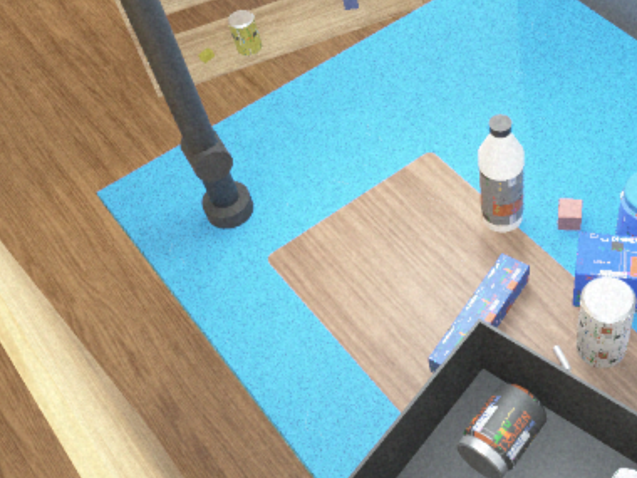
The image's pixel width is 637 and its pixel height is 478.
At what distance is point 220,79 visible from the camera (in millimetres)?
2604

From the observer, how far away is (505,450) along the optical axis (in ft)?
3.29

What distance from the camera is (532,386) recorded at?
3.520ft

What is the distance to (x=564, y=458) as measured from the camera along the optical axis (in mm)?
1045

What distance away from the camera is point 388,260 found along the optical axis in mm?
1271
